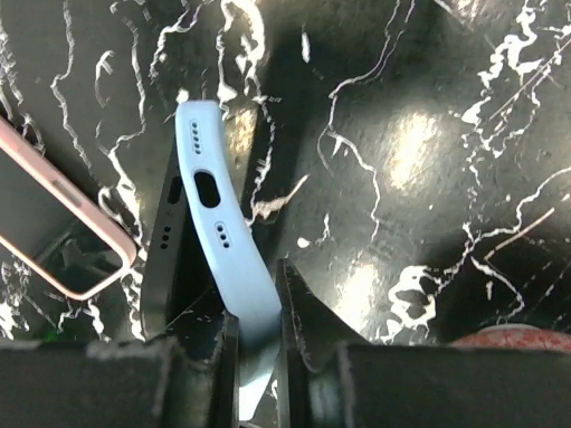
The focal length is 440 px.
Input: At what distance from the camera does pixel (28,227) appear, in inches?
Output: 9.9 inches
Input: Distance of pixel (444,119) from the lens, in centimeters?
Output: 16.9 centimeters
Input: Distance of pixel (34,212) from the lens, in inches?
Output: 9.5 inches
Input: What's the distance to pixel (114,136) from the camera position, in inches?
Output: 8.3 inches
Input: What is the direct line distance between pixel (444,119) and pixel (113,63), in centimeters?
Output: 14.1 centimeters
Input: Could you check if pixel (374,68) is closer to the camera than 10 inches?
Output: yes
